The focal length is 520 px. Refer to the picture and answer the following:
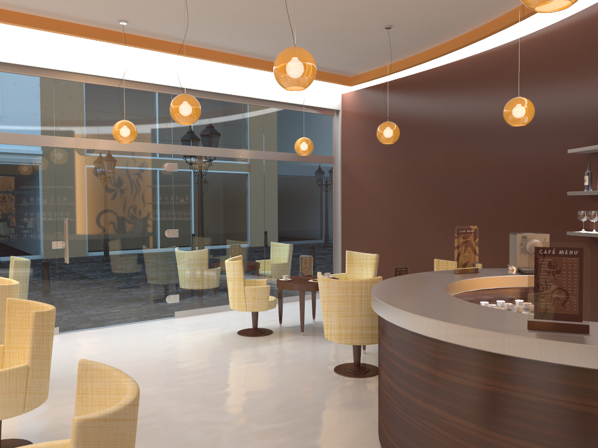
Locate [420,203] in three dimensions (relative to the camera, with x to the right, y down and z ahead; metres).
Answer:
(1.92, -0.32, 8.18)

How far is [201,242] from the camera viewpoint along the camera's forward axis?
26.7 ft

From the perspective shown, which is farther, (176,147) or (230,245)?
(230,245)

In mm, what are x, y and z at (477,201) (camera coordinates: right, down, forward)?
(2490, -313, 7204)

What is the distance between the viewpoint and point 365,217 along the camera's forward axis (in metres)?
9.24

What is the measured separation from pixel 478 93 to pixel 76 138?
5526mm

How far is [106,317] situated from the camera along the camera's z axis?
7296 millimetres

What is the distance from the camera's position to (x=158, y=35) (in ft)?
22.8

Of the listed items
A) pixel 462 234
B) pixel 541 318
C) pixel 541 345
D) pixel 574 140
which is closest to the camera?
pixel 541 345

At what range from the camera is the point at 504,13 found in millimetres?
6209

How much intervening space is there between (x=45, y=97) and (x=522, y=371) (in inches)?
260

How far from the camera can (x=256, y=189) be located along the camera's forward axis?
28.6ft

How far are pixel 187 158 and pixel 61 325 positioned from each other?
298 centimetres

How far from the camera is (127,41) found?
686 centimetres

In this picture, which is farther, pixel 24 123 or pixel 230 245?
pixel 230 245

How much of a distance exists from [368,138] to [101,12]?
4.77m

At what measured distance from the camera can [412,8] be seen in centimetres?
605

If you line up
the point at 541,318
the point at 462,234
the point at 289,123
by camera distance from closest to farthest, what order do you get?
the point at 541,318 < the point at 462,234 < the point at 289,123

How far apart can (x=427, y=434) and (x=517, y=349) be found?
0.80 m

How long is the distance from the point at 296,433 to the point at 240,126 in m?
5.71

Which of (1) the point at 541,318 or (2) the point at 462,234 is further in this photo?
(2) the point at 462,234

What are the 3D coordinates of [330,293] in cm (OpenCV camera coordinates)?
(31, 68, 506)

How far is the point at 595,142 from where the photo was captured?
5.43 meters
